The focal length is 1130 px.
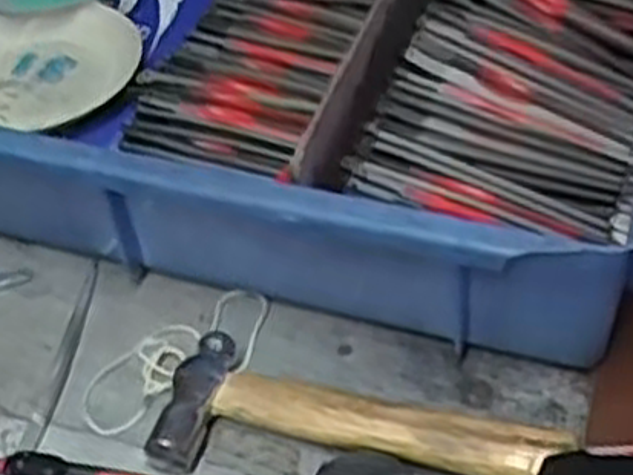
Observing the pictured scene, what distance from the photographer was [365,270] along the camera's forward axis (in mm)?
452

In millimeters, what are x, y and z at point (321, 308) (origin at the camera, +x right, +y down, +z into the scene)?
(2, 31, 487)

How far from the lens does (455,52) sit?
0.508 m

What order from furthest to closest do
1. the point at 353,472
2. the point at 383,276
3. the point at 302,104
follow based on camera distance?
the point at 302,104, the point at 383,276, the point at 353,472

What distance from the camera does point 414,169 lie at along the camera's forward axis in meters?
0.475

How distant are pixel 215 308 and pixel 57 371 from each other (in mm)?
73

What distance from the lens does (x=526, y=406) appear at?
0.454 m

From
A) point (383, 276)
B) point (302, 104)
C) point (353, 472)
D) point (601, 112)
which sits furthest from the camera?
point (302, 104)

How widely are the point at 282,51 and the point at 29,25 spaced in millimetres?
157

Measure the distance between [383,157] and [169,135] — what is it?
0.384 ft

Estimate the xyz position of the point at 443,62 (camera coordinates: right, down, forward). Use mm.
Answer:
(56, -78, 506)

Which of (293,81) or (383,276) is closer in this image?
(383,276)

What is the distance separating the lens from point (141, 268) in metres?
0.513

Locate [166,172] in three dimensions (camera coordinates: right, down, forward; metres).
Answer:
(-0.059, -0.026, 0.441)

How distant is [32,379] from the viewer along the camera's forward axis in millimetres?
478

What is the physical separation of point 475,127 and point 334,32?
0.135 meters

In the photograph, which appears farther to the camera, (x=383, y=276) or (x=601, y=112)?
(x=601, y=112)

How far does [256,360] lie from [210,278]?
47mm

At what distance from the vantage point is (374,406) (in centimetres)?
43.4

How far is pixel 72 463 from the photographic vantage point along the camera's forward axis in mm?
436

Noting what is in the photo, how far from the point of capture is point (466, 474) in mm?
419

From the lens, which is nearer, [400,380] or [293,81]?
[400,380]

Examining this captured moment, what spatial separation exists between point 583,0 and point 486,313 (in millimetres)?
191
